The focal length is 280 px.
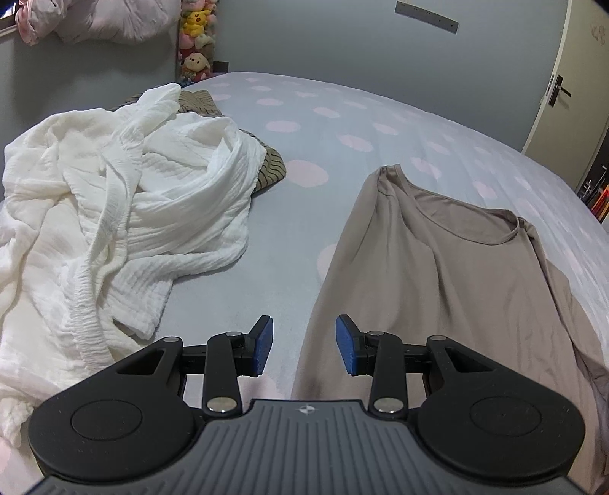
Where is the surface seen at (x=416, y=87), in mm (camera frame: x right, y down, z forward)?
(691, -1051, 1452)

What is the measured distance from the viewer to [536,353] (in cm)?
23.9

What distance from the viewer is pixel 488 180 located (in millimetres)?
571

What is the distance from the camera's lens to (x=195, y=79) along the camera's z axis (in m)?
1.510

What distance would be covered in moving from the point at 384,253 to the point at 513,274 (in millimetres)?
218

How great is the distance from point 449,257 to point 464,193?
0.753ft

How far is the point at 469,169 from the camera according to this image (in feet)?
1.927

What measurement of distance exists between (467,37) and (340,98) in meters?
1.271

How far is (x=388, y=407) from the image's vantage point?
0.199ft

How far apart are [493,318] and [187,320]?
317 mm

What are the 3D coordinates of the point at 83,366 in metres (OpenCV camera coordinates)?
(-0.154, 0.076, 0.141)

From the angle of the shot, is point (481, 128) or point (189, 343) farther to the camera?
point (481, 128)

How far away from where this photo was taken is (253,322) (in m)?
0.225

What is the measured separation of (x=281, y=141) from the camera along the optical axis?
0.477 m

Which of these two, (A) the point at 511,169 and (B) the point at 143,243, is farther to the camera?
(A) the point at 511,169

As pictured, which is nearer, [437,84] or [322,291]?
[322,291]

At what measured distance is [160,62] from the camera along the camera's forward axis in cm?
129.8

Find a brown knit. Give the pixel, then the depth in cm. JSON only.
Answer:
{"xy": [272, 170], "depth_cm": 37.0}
